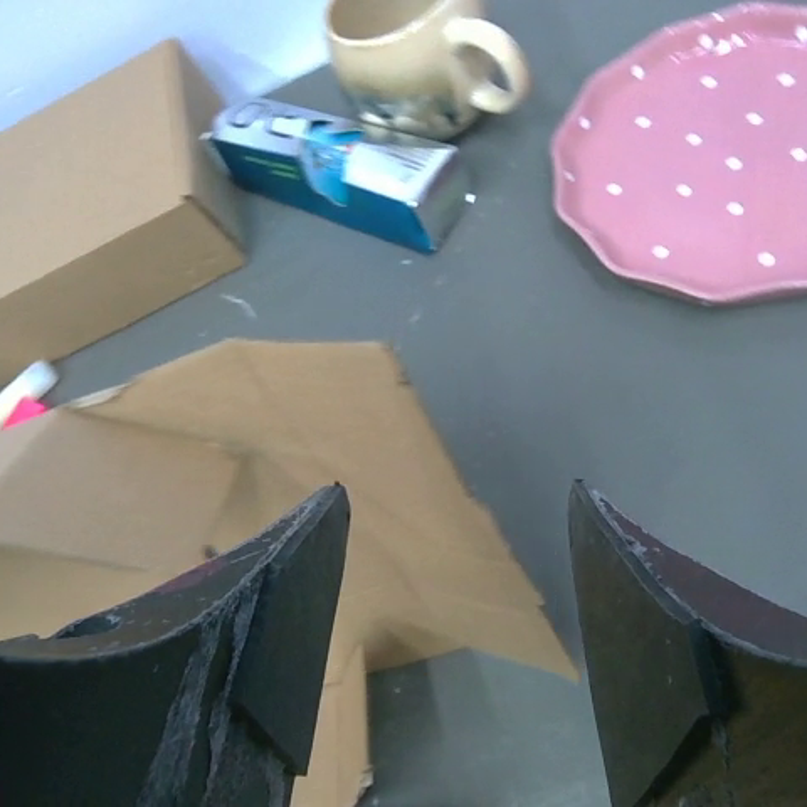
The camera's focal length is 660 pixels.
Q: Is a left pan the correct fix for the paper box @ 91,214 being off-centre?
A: yes
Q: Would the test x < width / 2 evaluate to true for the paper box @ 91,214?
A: yes
